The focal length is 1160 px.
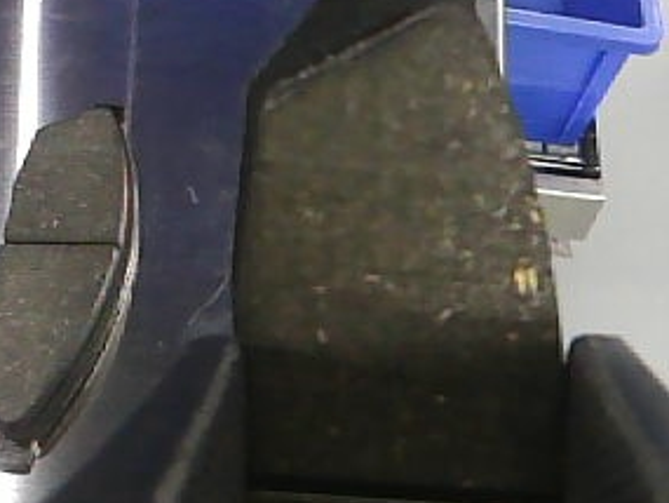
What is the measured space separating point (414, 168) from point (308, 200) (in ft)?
0.039

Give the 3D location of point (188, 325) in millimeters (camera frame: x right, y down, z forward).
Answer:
(-40, 20, 329)

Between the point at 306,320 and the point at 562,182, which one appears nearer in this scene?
the point at 306,320

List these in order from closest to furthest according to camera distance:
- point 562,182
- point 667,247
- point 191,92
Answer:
1. point 191,92
2. point 562,182
3. point 667,247

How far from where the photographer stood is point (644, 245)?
4.120 feet

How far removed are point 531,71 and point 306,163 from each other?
94.4cm

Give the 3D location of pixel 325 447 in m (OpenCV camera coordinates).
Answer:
(-0.001, 0.019, 0.119)

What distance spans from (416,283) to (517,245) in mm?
11

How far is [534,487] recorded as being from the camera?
0.119 m

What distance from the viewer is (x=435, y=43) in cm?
12.9

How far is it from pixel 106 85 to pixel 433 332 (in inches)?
10.90

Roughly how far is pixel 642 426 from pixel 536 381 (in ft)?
0.073

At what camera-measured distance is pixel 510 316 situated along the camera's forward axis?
12.0cm

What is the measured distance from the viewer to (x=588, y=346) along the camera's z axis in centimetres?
11.5

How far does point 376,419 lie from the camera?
11.9cm

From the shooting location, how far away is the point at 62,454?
31.1cm

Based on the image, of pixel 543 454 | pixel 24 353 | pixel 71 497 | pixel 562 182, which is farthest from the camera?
pixel 562 182

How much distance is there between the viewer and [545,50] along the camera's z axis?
1.009 meters

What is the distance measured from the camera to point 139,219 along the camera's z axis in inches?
13.64

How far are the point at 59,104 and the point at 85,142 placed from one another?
0.032m

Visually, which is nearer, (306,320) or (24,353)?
(306,320)

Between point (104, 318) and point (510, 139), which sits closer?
point (510, 139)

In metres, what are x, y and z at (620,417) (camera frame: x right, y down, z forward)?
(0.024, 0.014, 0.100)
